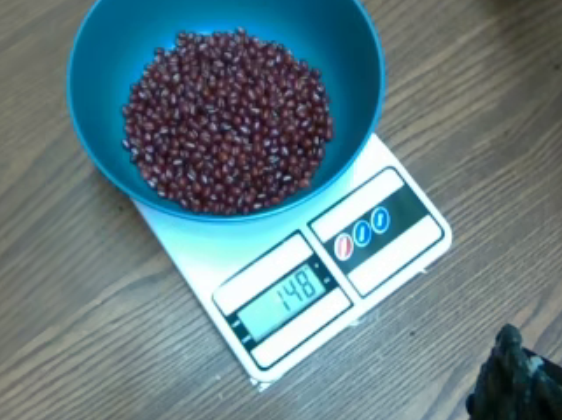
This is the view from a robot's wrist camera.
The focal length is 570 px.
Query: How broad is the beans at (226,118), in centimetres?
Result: Roughly 12.5 centimetres.
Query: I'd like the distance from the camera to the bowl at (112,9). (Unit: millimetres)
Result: Roughly 327 millimetres.
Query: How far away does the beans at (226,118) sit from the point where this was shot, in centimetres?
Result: Roughly 33.9 centimetres.
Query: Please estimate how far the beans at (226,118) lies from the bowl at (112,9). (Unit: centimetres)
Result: Roughly 9.1 centimetres.
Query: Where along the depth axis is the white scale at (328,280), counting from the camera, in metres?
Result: Roughly 0.342 metres.
